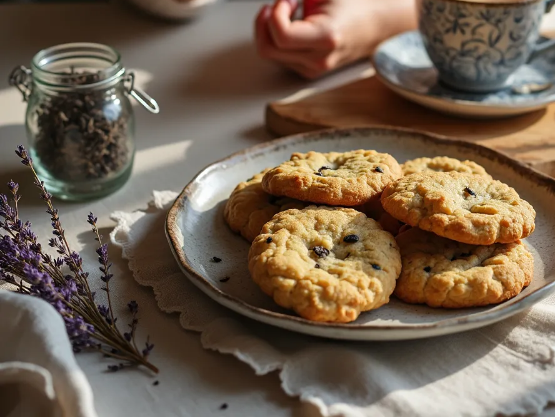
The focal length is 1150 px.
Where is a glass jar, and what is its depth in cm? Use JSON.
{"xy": [80, 119], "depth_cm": 66.7}
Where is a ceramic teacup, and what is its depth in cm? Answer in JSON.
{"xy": [484, 22], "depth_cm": 75.1}
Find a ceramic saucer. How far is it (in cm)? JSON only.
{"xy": [503, 102], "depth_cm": 75.6}
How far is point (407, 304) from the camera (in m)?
0.572
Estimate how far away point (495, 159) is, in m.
0.672
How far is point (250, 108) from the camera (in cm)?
79.1
